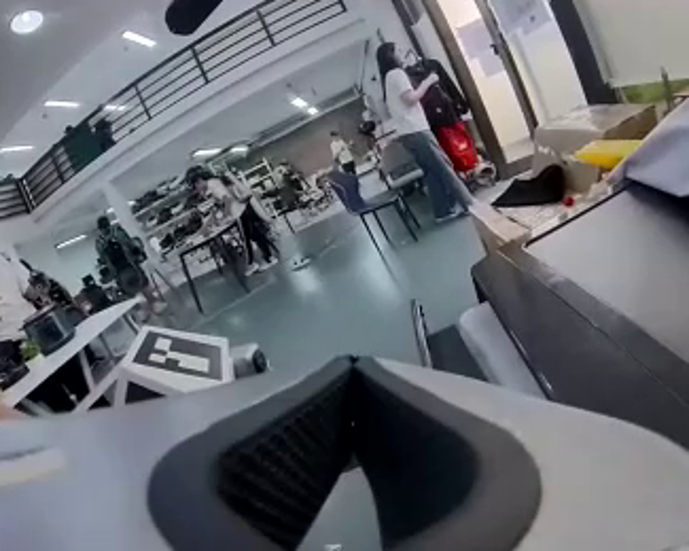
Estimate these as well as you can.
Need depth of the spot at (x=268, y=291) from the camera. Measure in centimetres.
321 cm
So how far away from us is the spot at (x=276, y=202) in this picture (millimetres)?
5184 mm
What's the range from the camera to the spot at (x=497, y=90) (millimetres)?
2044 mm
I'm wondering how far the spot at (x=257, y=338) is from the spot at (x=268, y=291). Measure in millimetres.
858 mm
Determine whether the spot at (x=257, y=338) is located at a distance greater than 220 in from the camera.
no
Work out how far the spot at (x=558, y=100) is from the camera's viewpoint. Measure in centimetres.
146 cm
